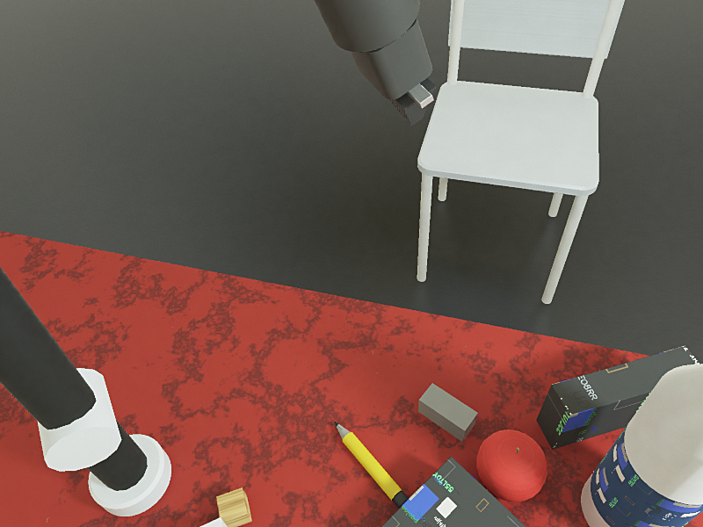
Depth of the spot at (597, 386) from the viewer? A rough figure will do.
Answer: 61cm.
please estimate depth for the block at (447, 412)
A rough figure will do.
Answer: 66cm.
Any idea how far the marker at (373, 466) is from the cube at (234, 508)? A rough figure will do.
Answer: 16cm.
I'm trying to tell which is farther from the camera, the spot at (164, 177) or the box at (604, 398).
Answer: The spot at (164, 177).
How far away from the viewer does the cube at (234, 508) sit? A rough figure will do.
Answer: 61cm.
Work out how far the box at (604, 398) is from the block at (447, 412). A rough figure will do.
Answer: 17cm.
